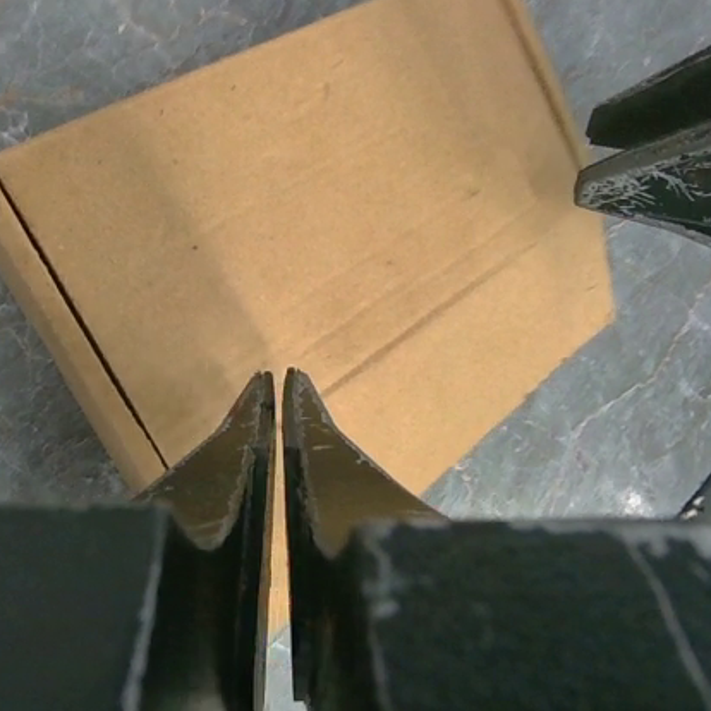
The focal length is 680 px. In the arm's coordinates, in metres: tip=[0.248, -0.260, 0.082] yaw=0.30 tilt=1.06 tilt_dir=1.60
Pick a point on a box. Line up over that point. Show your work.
Box: pixel (339, 203)
Where the gripper would land: (177, 392)
Gap right in the picture: about 0.029 m
Gap up in the picture: about 0.052 m
Picture right, in the arm's axes = (cos(yaw), sin(yaw)) = (cos(0.30), sin(0.30)) = (0.955, 0.296)
Picture up, in the arm's axes = (-sin(yaw), cos(yaw)) = (-0.296, 0.955)
Move = gap right * picture right + gap up * picture up = 0.029 * (0.955, 0.296) + 0.052 * (-0.296, 0.955) = (0.012, 0.058) m
Goal = tip + move = (0.248, -0.260) + (0.012, 0.058) = (0.260, -0.202) m
Length of the move = sqrt(0.012^2 + 0.058^2) = 0.059 m
Lined up already (within 0.02 m)? 0.059 >= 0.02, so no
